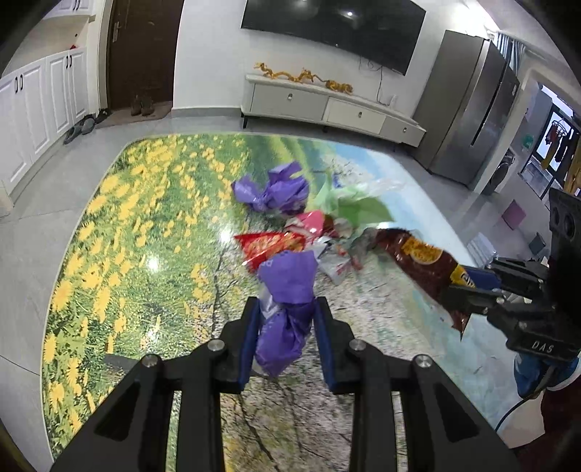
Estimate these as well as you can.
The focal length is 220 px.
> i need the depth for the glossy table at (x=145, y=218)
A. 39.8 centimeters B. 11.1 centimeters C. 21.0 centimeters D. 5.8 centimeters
C
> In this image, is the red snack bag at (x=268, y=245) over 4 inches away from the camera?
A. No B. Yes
B
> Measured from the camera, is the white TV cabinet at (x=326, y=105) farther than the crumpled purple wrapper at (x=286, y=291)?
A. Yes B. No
A
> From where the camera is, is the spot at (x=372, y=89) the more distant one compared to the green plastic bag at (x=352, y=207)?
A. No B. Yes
B
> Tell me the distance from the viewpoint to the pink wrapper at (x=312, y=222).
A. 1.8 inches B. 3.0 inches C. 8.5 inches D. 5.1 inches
C
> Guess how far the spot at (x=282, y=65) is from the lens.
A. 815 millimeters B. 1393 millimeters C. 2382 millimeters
B
